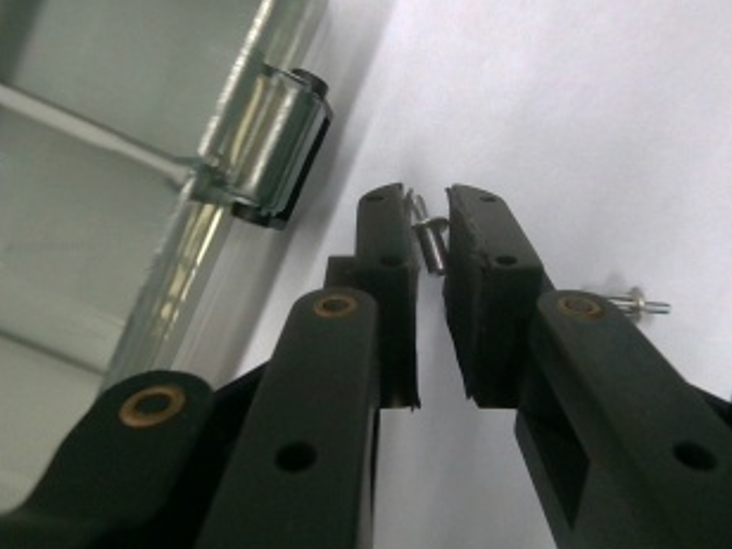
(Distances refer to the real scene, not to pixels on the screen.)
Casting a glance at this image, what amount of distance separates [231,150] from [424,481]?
3.46 inches

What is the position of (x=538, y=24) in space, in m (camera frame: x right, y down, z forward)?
(0.040, -0.058, 0.118)

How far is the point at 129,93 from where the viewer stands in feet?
0.373

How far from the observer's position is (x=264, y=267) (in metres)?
0.118

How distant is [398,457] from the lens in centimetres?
12.3

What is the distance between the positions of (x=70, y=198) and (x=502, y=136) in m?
0.097

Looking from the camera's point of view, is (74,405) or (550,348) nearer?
(550,348)

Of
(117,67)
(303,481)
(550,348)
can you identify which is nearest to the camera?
(303,481)

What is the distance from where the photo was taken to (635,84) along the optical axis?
0.393 feet

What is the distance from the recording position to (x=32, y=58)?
11.2 centimetres

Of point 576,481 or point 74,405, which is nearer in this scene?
point 576,481

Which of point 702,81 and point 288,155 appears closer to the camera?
point 288,155

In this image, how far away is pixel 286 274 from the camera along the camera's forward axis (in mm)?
118

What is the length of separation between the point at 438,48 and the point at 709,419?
0.093 m

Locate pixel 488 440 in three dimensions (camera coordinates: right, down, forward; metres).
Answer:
(0.030, 0.041, 0.124)

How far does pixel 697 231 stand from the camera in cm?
12.3

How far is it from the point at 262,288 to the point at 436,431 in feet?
0.174

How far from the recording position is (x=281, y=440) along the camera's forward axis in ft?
0.188

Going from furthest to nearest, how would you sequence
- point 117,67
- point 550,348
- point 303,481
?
point 117,67 > point 550,348 > point 303,481

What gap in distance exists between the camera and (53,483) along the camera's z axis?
5.4 centimetres

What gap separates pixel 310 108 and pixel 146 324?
62 millimetres

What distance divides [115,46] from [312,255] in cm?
6.1

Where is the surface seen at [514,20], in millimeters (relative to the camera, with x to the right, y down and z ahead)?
(34, -59, 117)
